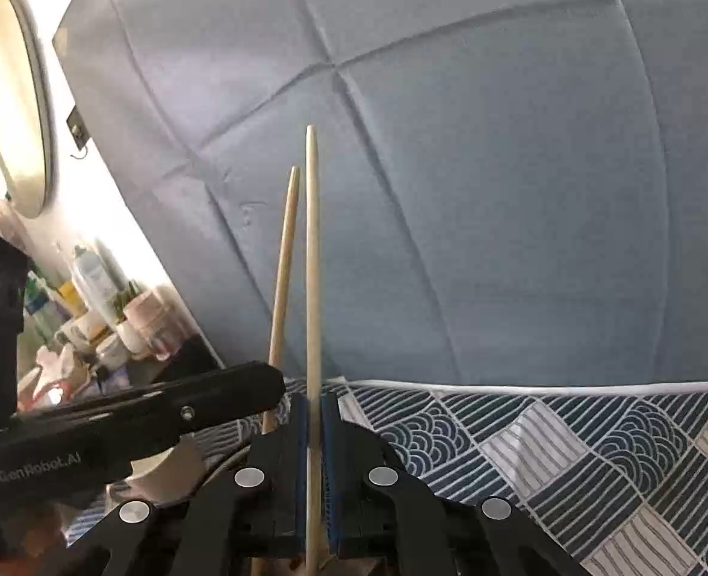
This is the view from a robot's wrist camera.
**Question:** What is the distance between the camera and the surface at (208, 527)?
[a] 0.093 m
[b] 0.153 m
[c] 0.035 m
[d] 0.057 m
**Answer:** [d] 0.057 m

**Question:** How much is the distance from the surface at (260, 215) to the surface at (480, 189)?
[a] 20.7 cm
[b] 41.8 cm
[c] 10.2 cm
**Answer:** [a] 20.7 cm

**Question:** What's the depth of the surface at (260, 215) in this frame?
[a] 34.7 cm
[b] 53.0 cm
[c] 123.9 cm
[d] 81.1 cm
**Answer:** [a] 34.7 cm

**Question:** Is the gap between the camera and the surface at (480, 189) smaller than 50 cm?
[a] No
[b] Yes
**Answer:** [b] Yes

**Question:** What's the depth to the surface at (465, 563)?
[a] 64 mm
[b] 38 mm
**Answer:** [a] 64 mm

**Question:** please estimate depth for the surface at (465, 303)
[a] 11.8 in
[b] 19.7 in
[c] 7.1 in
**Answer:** [a] 11.8 in

